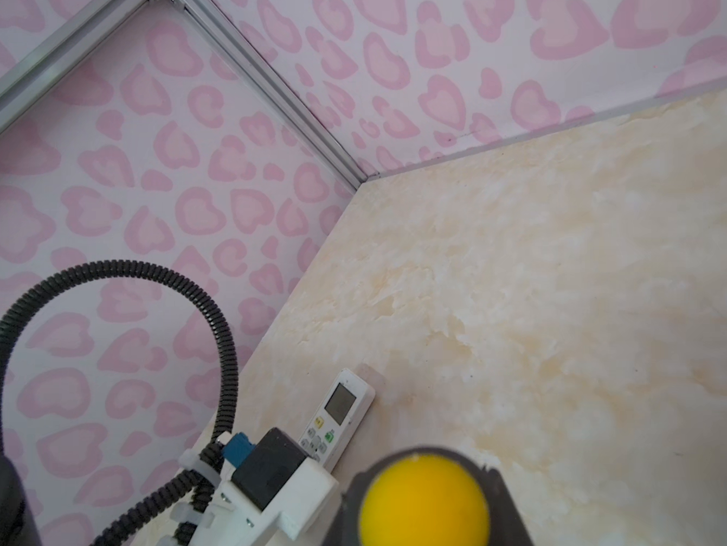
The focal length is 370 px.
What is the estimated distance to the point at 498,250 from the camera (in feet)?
1.073

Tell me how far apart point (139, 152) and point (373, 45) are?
37.4 cm

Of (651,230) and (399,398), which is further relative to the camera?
(399,398)

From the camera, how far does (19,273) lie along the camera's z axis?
54.8 cm

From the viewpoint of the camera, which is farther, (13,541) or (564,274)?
(564,274)

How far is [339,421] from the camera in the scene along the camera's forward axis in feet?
1.094

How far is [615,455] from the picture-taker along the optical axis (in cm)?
17.3

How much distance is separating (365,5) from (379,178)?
0.813 ft

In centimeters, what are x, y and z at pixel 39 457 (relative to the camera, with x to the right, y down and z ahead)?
(-42.9, 23.5, 56.3)

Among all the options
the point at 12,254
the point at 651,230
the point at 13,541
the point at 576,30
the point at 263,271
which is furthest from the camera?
the point at 263,271

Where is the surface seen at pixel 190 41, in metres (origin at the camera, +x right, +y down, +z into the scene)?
(-0.258, -0.333, 0.626)

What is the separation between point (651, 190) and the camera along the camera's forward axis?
0.242 m

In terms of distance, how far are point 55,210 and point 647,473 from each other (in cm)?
69.7

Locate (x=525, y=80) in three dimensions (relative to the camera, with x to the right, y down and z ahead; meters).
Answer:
(0.180, -0.198, 0.384)

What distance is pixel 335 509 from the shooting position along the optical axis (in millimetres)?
300

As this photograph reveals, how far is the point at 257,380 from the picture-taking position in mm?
539

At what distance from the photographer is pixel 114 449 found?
1.975 feet

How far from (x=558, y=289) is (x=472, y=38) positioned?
0.283m

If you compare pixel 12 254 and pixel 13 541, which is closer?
pixel 13 541

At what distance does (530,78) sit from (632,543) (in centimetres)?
39.7

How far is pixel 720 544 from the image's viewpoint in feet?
0.420

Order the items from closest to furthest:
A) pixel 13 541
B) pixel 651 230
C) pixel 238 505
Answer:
1. pixel 13 541
2. pixel 238 505
3. pixel 651 230

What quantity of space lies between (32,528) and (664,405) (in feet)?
0.949
